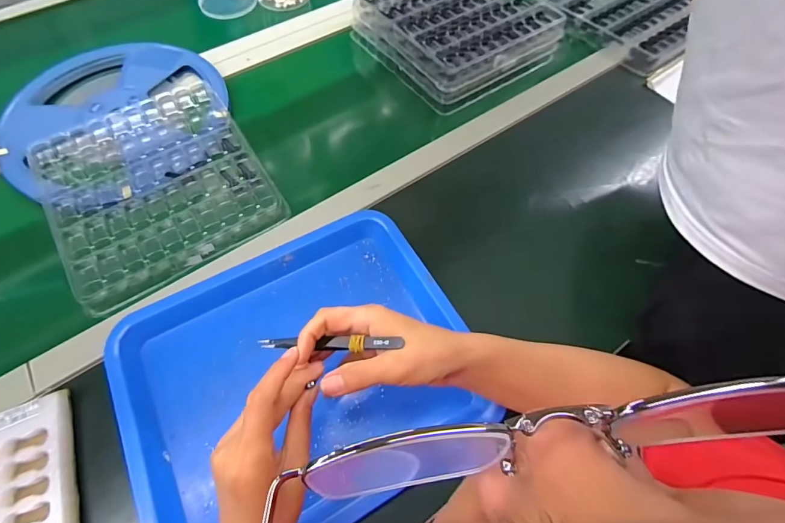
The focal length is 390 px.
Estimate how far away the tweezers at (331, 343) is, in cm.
31.7
